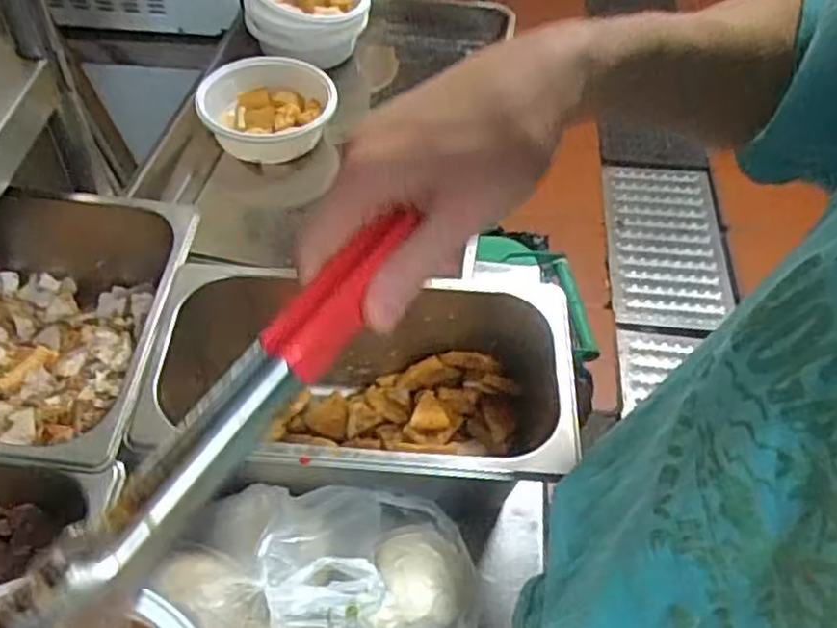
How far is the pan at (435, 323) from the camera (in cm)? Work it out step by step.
Edge pixels: (146, 374), (577, 396)
True size ≈ 35.9 cm
Apparent size = √((577 - 146)² + (396 - 374)²) = 432 px
Focal length ≈ 740 px
Distance = focal length · true size / apparent size = 740 · 35.9 / 432 = 61.5 cm
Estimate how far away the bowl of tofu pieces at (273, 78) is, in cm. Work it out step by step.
Edge pixels: (194, 106), (337, 106)
True size ≈ 17.7 cm
Apparent size = 337 - 194 = 143 px
Distance = focal length · true size / apparent size = 740 · 17.7 / 143 = 91.6 cm
